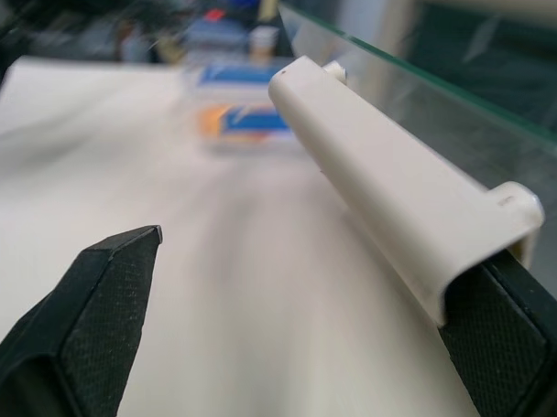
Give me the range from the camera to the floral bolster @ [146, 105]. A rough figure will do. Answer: not in view
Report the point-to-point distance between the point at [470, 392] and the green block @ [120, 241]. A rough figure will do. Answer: not in the image
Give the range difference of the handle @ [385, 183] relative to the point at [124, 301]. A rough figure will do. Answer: 2 cm
